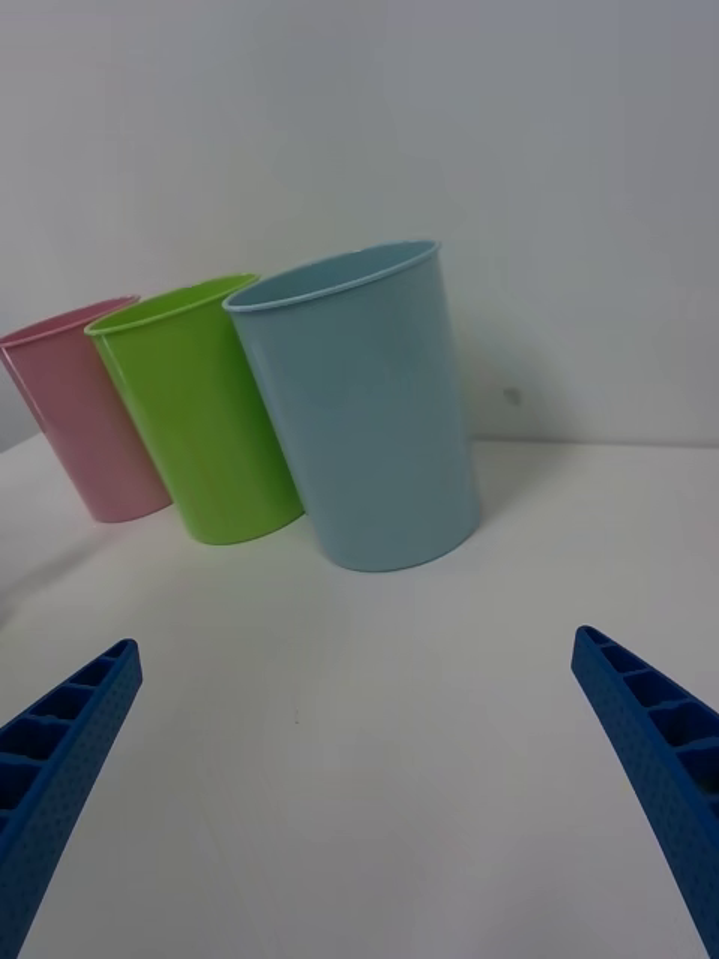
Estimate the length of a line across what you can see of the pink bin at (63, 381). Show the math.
True span ≈ 23.7 cm
Opposite edges: (66, 314), (100, 520)
Span in pixels = √((100 − 66)² + (520 − 314)²) = 209 px
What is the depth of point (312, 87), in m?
0.520
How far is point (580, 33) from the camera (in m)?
0.402
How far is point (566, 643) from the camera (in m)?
0.359
